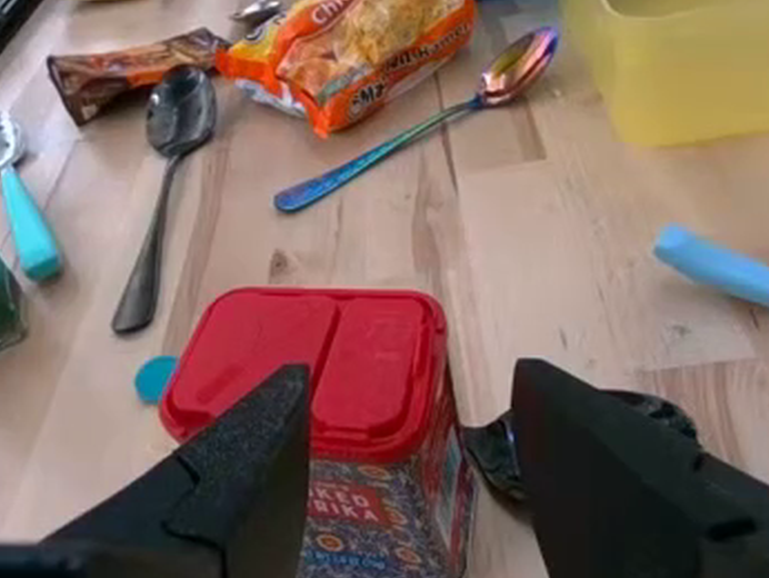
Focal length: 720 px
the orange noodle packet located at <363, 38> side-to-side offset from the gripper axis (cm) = left 0.2
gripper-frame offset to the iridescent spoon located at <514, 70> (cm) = right 7.6 / up 2.3 / forward 28.9
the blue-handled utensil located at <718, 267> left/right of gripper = right
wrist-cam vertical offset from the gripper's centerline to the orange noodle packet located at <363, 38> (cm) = up 3.8
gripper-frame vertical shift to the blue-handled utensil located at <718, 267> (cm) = down 3.0
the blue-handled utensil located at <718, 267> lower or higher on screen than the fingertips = higher
